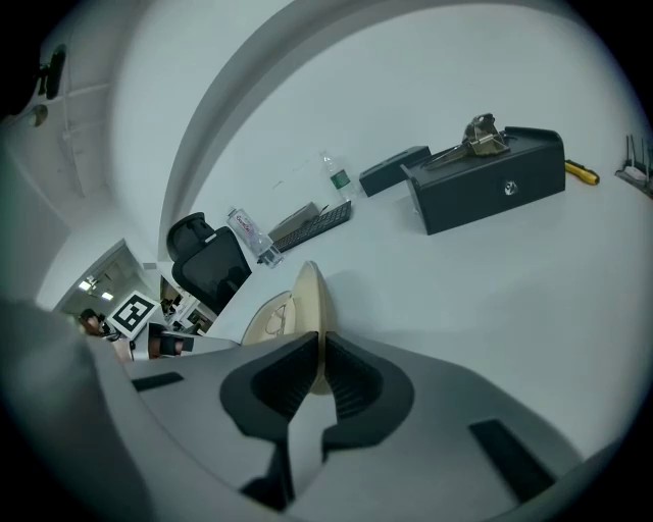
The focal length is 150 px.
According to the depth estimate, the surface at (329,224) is 17 in from the camera.
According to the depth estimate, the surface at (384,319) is 6 in from the camera.
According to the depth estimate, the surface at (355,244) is 12 in from the camera.
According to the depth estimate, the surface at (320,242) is 16 in from the camera.
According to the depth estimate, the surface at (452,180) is 5 in from the camera.
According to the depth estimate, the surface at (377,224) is 12 in from the camera.
